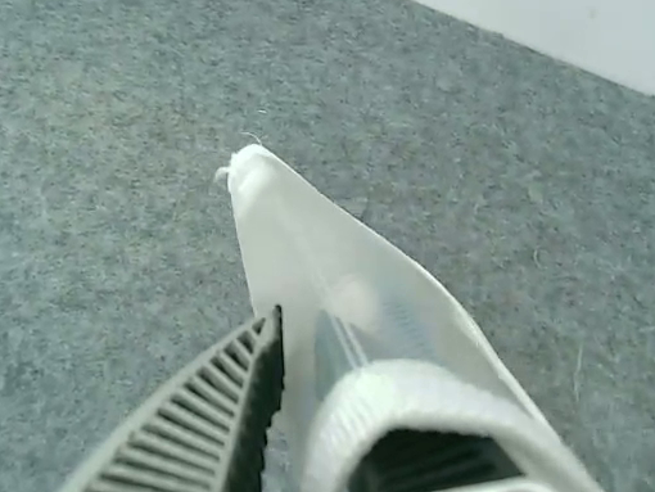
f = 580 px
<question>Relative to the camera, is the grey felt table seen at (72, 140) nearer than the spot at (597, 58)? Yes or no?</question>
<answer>Yes.</answer>
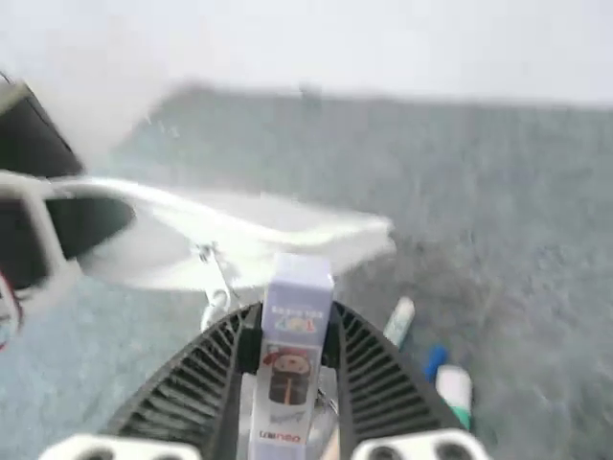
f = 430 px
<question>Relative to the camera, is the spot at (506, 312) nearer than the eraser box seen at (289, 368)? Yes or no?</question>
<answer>No.</answer>
